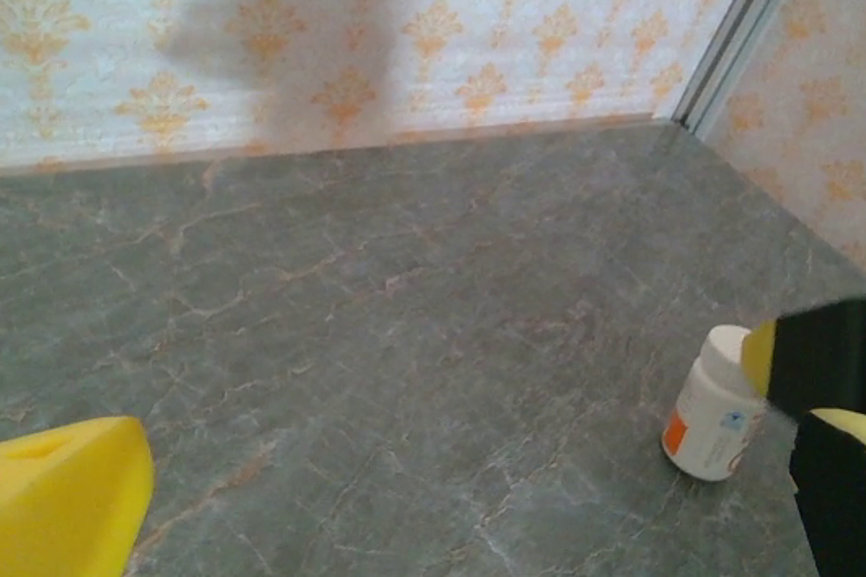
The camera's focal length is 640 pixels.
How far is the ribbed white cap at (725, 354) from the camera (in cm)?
32.9
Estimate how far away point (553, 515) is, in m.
0.332
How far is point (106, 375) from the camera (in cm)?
32.3
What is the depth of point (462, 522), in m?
0.316
